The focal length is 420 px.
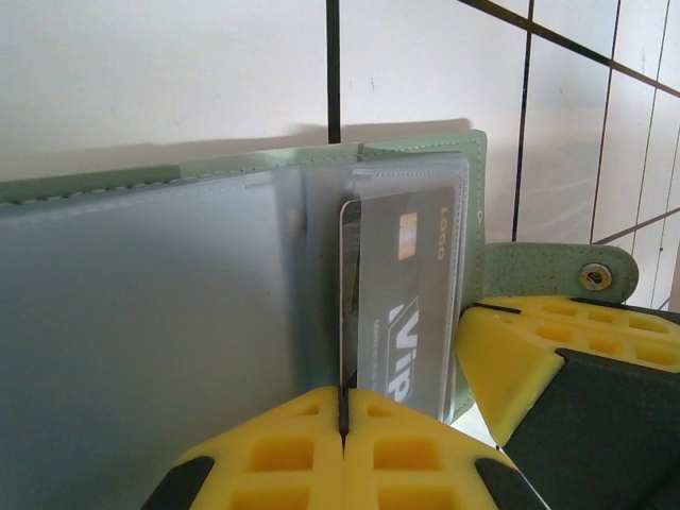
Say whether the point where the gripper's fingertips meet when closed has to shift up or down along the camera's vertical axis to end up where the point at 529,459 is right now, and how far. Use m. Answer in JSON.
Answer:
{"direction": "down", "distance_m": 0.023}

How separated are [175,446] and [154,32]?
7.5 centimetres

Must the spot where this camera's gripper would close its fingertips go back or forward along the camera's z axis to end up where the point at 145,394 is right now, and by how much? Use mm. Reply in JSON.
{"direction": "back", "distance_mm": 20}

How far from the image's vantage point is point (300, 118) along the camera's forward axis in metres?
0.093

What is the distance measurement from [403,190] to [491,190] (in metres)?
0.067

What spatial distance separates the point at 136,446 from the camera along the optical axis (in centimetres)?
7.5

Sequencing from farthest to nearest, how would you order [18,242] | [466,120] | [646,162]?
1. [646,162]
2. [466,120]
3. [18,242]

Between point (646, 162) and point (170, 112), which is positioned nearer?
point (170, 112)

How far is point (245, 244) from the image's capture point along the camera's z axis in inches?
3.25

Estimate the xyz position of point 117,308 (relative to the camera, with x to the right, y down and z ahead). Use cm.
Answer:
(-3.6, 0.8, 6.9)

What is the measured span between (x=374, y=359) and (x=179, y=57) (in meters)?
0.077

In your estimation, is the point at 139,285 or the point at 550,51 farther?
the point at 550,51

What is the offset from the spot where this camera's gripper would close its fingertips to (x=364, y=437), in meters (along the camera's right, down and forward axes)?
(0.003, -0.004, -0.024)

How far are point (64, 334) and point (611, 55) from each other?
27.0 centimetres

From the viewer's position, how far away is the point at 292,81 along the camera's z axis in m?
0.091

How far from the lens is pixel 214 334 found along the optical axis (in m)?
0.081

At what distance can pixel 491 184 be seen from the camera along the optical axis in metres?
0.155

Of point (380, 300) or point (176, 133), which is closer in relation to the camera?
point (176, 133)

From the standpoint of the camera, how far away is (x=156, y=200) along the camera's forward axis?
0.233ft

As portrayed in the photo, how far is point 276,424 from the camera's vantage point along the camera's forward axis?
0.075m

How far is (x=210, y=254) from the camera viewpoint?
7.8 cm

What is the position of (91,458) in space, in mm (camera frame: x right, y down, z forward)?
(-41, 34, 70)

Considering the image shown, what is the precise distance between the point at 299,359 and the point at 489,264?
90 mm

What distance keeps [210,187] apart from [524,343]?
0.308 feet

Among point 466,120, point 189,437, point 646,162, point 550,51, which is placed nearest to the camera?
point 189,437

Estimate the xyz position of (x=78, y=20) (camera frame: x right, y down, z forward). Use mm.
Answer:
(-39, -36, 63)

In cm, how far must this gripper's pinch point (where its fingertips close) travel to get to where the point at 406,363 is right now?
2.8
